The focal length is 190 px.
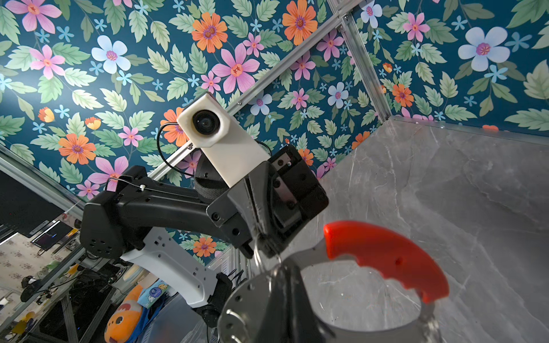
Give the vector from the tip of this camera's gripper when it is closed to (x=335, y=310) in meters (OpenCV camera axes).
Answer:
(0.098, 0.228, 0.300)

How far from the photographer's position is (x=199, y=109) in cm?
15.5

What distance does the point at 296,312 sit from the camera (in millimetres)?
65

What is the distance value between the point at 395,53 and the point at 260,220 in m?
0.672

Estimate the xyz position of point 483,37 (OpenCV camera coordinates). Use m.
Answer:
(0.390, -0.242, 0.384)

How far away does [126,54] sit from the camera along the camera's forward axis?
545mm

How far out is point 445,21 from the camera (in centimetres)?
42.0

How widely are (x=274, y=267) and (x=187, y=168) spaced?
26.43 inches

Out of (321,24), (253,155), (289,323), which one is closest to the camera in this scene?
(289,323)

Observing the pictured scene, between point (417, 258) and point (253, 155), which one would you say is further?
point (253, 155)

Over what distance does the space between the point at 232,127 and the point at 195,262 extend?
384 millimetres

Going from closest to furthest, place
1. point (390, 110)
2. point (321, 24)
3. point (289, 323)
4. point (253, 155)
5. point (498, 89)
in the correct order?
point (289, 323) → point (253, 155) → point (498, 89) → point (321, 24) → point (390, 110)

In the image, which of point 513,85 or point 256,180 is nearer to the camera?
point 256,180

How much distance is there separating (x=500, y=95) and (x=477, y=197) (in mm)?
225

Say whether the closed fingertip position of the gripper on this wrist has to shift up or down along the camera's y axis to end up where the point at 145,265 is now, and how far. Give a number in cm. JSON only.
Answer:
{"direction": "down", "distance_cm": 12.3}

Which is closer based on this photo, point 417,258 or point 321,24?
point 417,258

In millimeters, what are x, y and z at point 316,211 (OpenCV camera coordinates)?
(29, 42, 190)

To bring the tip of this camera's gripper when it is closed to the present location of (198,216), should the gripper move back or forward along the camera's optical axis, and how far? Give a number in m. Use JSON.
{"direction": "forward", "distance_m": 0.184}

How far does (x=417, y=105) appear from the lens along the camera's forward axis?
63.8 cm

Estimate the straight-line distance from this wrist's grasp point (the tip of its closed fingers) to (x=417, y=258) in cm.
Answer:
8.1

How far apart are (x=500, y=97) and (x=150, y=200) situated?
707 mm

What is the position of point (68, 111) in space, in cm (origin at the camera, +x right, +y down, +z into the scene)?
(-63.0, -14.4, 55.1)

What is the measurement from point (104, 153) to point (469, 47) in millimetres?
1004

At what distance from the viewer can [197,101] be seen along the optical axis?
0.504ft

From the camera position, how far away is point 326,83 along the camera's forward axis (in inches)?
28.24

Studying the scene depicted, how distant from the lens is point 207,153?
17.4 cm

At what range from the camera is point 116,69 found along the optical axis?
0.549 metres
